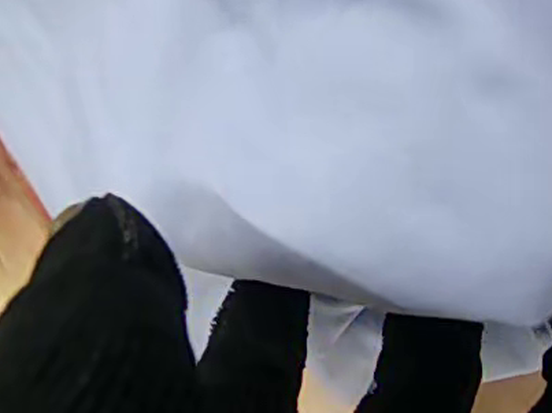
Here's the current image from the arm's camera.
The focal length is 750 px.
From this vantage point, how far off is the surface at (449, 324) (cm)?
13.5
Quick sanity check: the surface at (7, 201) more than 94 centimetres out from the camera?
Nope
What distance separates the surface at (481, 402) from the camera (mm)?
190
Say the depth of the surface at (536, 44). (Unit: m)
0.103
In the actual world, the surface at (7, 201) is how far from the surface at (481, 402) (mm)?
378
